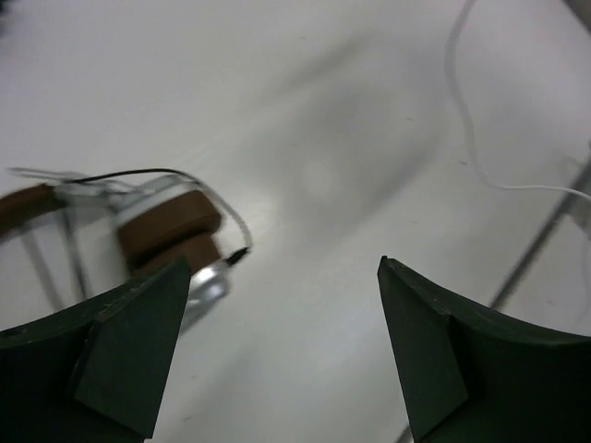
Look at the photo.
The estimated depth of the brown-and-silver headphones at column 171, row 231 from the camera is 22.3cm.
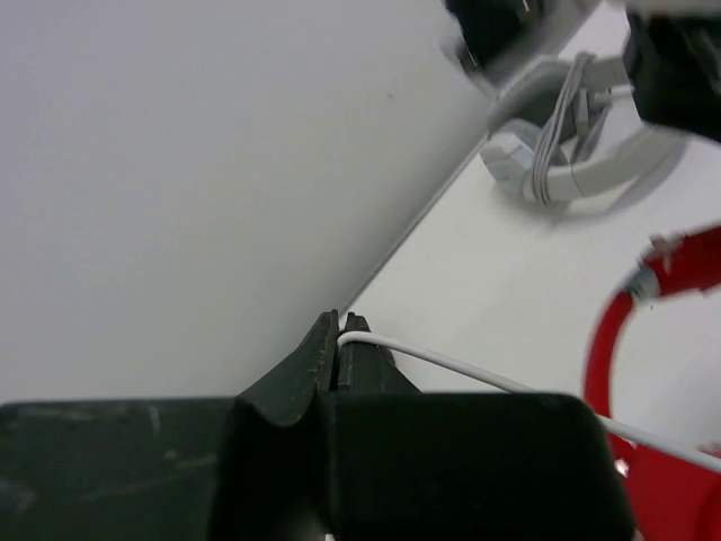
The estimated depth of the surface at column 20, row 276 from the camera is 54.3cm.
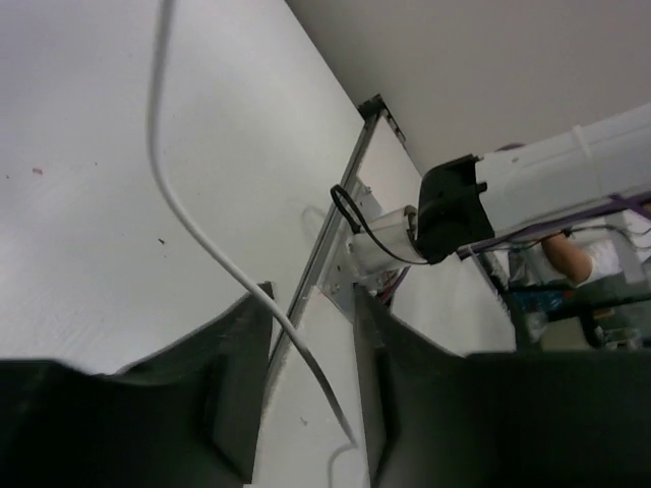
The estimated depth of the surface at column 156, row 22 from the camera is 33.6cm.
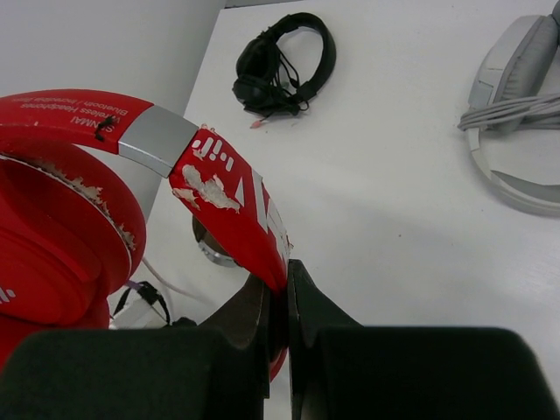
The estimated depth of the headband at column 227, row 187 from the camera is 9.1cm.
